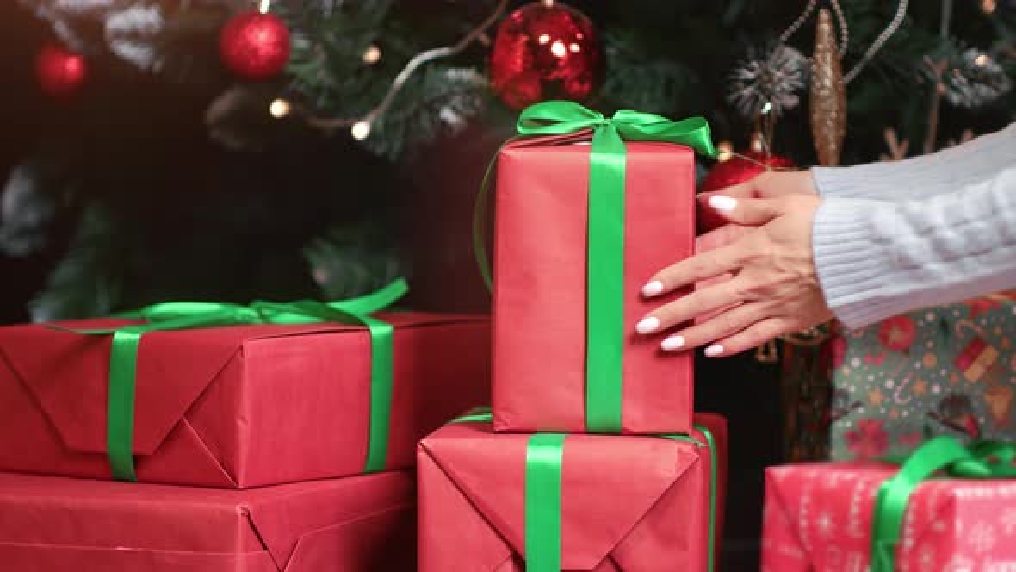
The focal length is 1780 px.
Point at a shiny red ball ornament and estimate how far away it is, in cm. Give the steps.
Pixel: (741, 169)
Edge pixels: (703, 181), (789, 159)
Apparent size = sqrt((789 - 703)^2 + (181 - 159)^2) = 89 px
Real size: about 8.0 cm
Distance = focal length * real size / apparent size = 1780 * 8.0 / 89 = 160.0 cm
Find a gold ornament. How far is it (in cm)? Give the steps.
Pixel: (827, 93)
Edge pixels: (823, 9), (830, 166)
Apparent size = sqrt((830 - 823)^2 + (166 - 9)^2) = 157 px
Real size: about 14.4 cm
Distance = focal length * real size / apparent size = 1780 * 14.4 / 157 = 163.3 cm
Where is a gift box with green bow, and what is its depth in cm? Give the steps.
Pixel: (588, 267)
Edge pixels: (577, 429), (598, 112)
Apparent size = sqrt((598 - 577)^2 + (429 - 112)^2) = 318 px
Real size: about 24.1 cm
Distance = focal length * real size / apparent size = 1780 * 24.1 / 318 = 134.9 cm
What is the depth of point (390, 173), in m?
1.848
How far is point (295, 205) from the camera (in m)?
1.844
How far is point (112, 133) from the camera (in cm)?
183.5
